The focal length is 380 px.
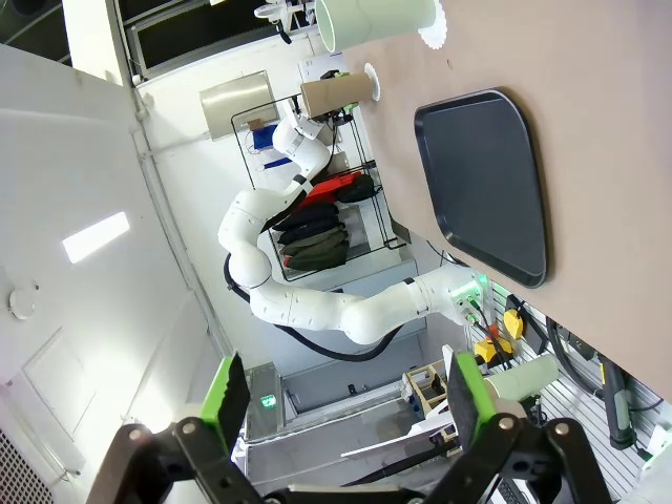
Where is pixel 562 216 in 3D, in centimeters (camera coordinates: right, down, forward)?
(29.0, -5.7, 40.3)

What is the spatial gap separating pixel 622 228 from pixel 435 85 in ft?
1.480

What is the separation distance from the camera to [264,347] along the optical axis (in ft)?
16.366

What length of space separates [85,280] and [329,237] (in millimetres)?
2336

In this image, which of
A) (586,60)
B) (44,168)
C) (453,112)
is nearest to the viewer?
(586,60)

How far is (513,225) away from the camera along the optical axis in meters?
0.522

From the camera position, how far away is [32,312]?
192.8cm

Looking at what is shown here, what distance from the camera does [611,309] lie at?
0.350 metres

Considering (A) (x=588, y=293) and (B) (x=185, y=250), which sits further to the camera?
(B) (x=185, y=250)

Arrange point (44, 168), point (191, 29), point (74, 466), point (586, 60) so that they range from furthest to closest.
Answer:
1. point (191, 29)
2. point (44, 168)
3. point (74, 466)
4. point (586, 60)

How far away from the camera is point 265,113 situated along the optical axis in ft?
13.732

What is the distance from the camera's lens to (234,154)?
14.135ft

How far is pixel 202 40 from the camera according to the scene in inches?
154.14

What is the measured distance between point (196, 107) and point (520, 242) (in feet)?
14.592

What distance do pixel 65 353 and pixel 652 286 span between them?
2.882 meters

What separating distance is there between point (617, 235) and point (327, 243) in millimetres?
3591

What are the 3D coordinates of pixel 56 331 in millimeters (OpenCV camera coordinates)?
(-1831, 460, 2133)

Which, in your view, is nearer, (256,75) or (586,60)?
(586,60)

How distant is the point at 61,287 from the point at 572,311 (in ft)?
9.651

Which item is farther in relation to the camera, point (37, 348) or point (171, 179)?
point (171, 179)

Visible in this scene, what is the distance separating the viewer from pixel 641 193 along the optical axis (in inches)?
10.08

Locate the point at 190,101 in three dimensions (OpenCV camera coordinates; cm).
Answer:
(-160.7, -194.6, 411.4)

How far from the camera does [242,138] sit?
4.253 m
